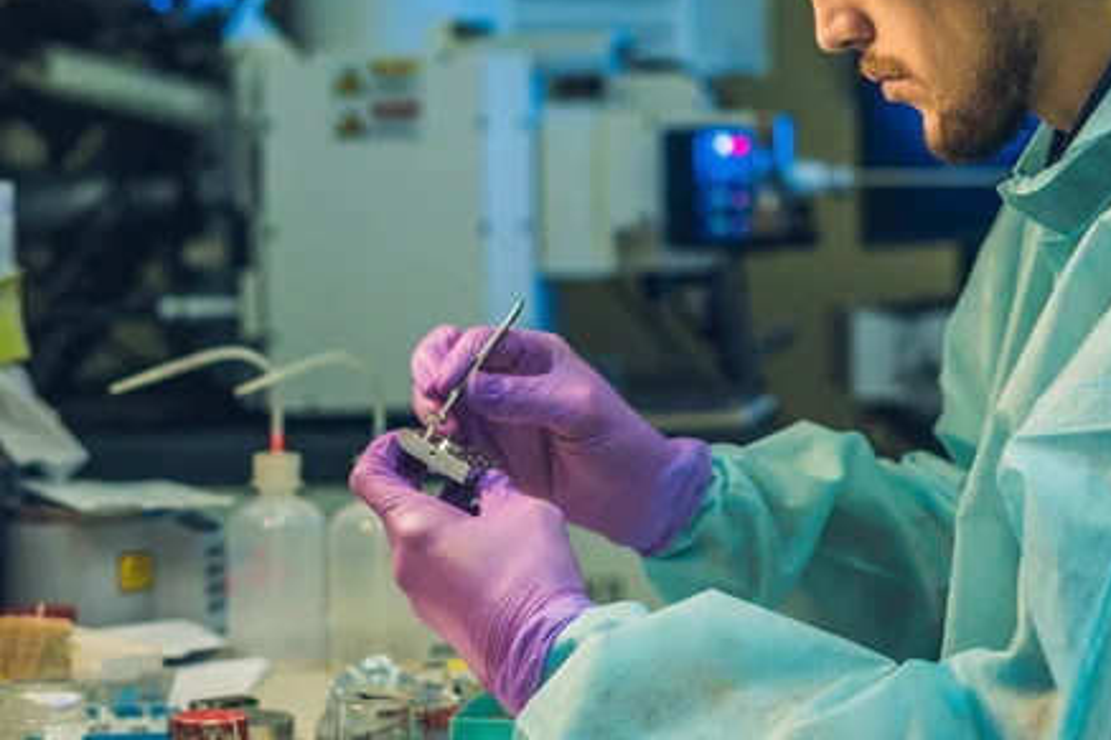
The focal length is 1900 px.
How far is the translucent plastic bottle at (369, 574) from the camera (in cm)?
163.0
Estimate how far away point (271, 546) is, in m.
1.626
